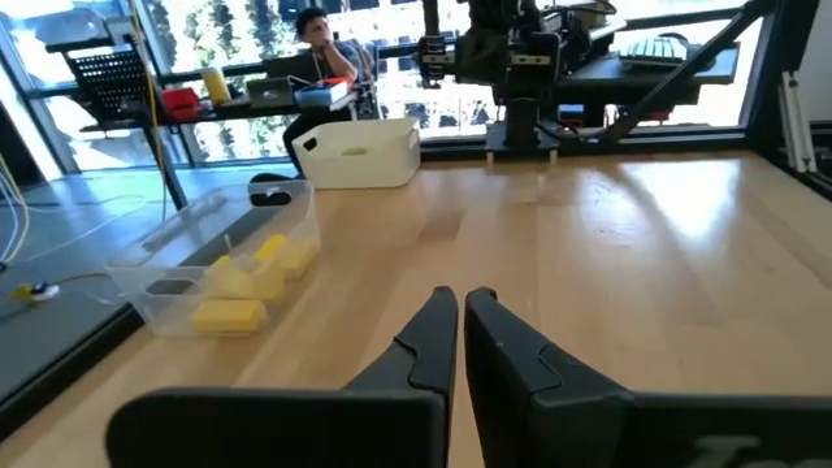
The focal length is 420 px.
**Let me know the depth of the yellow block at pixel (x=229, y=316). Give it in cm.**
About 37.6 cm.

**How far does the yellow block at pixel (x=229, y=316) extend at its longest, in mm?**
It comes to about 60 mm.

